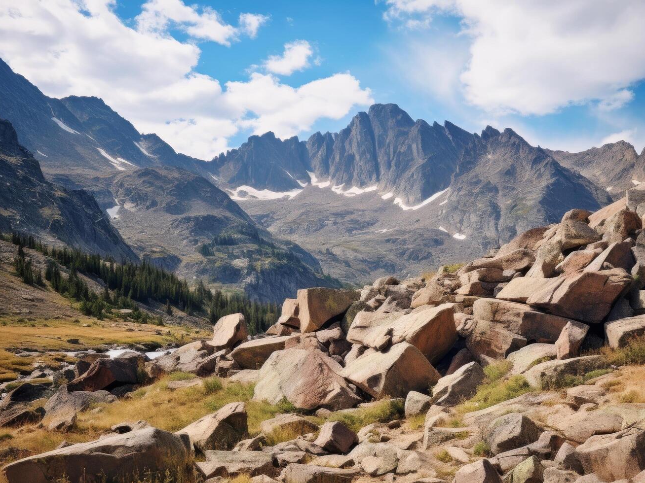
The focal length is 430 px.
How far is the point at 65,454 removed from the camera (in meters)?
11.2

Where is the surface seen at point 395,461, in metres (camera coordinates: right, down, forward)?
(2.16, 6.42, 12.40)

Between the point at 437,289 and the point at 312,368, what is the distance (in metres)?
9.86

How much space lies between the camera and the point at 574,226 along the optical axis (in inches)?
1025

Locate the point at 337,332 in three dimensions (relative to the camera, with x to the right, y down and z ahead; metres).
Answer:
(1.09, 6.22, 29.32)

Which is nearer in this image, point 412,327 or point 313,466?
point 313,466

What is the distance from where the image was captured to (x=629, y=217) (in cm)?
2414

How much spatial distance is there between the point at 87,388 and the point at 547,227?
3606 cm

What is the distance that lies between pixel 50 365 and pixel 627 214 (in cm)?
5403

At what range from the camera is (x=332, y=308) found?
103ft

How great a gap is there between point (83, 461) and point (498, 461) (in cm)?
1052

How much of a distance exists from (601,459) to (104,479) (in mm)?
11940

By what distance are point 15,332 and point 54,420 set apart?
172ft

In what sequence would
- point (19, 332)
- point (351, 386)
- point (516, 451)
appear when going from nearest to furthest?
point (516, 451) → point (351, 386) → point (19, 332)

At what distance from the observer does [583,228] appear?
25.8 metres

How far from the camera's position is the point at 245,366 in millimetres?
30444

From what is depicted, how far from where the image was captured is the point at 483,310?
2302 centimetres

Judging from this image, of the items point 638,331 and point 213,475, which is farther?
point 638,331

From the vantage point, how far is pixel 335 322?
104ft

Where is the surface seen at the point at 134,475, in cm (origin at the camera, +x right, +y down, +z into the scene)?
(-478, 602, 1150)

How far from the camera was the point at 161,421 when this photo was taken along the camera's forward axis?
67.2 ft

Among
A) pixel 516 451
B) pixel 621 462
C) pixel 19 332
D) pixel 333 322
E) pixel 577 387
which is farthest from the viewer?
pixel 19 332

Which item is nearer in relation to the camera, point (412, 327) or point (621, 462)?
point (621, 462)
